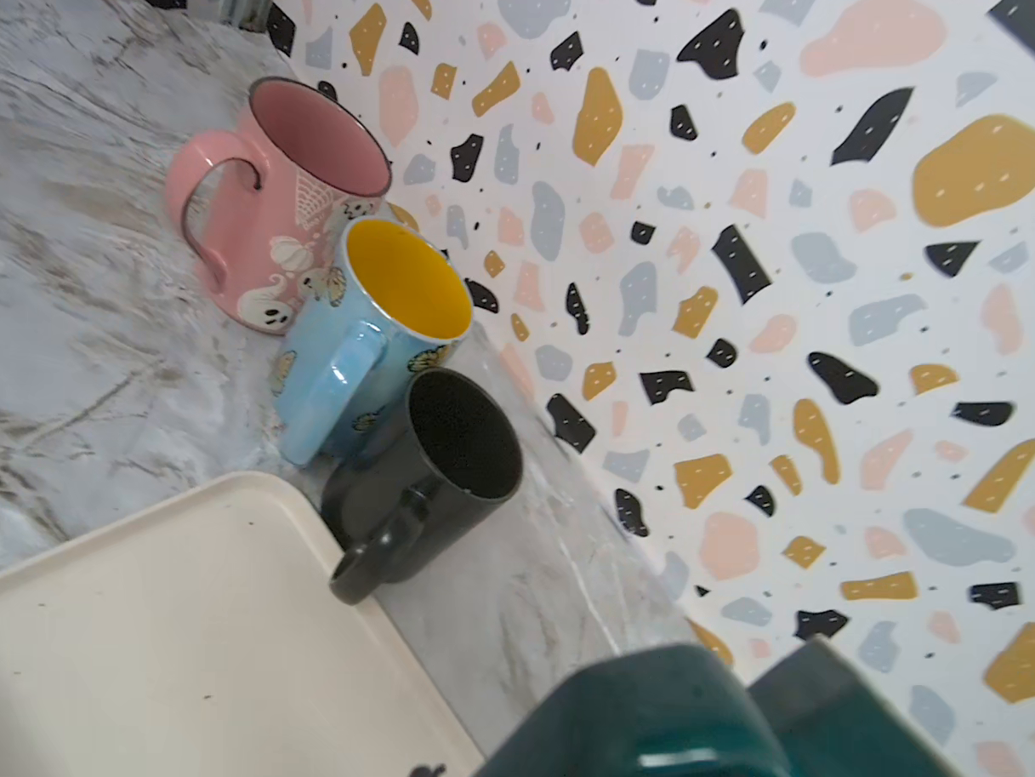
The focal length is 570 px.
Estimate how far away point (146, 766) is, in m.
0.23
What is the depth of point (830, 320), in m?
0.42
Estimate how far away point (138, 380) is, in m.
0.32
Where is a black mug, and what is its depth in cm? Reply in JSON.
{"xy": [435, 504], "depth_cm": 28.6}
